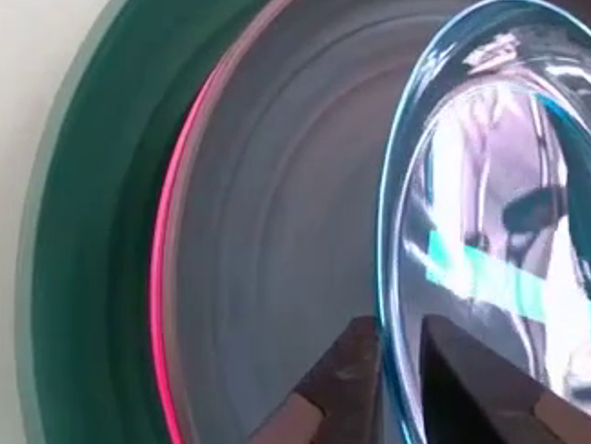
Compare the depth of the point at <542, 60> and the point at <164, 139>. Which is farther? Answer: point at <542, 60>
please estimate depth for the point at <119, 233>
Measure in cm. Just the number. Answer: 13
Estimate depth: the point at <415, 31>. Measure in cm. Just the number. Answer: 16
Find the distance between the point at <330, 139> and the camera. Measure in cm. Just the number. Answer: 15
